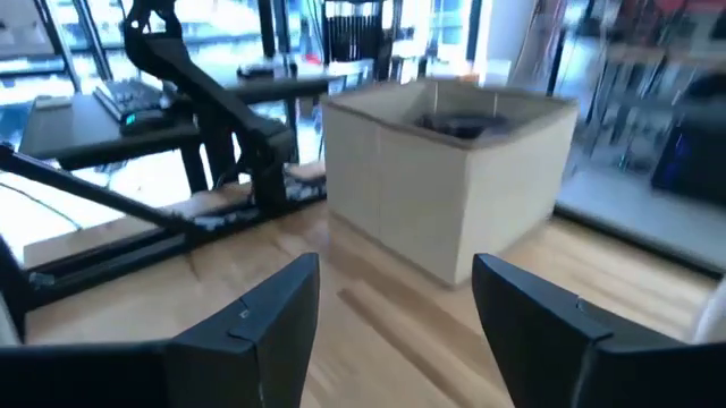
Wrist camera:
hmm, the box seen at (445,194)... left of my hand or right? Right
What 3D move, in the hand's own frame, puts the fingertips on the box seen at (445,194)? 0.084 m right, 0.091 m down, 0.334 m forward
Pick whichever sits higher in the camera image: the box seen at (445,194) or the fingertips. The box seen at (445,194)
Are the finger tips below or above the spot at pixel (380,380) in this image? Above
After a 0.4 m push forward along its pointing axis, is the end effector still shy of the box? No
